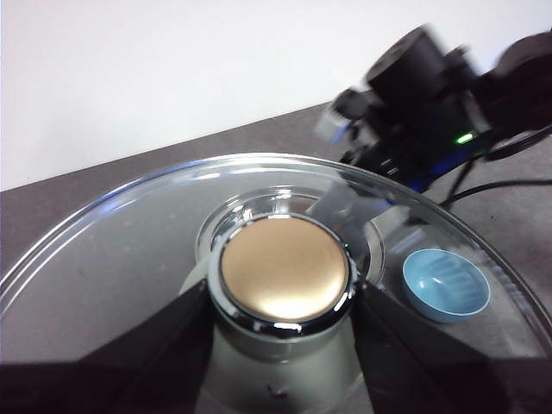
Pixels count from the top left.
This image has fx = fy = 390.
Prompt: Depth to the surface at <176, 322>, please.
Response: 3.8 inches

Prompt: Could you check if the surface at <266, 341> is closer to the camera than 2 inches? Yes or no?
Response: No

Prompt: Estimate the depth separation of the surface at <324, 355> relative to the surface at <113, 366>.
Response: 1.5 inches

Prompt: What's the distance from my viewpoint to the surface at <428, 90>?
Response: 11.9 inches

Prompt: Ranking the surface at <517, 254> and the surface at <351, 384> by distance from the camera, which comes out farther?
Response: The surface at <517, 254>

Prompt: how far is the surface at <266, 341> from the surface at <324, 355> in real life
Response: 0.9 inches

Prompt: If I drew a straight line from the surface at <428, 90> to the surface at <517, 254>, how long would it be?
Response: 19.0 inches

